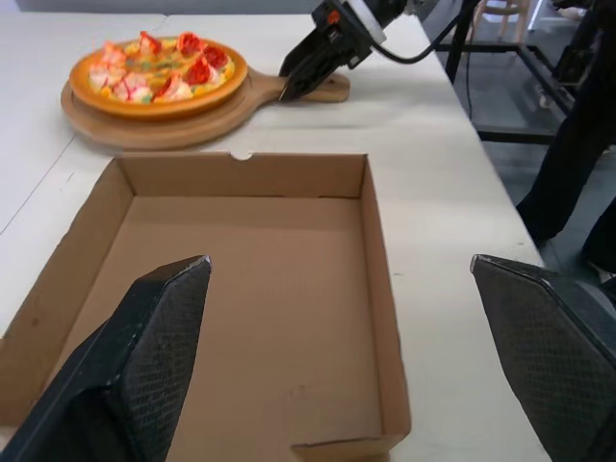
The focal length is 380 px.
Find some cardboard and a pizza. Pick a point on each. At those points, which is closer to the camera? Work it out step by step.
Cardboard: pixel (298, 375), depth: about 20.8 cm
Pizza: pixel (146, 71), depth: about 36.3 cm
Comparison: 20.8 < 36.3
Answer: cardboard
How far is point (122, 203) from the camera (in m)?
0.289
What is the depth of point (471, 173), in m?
0.326
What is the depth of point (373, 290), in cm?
23.6
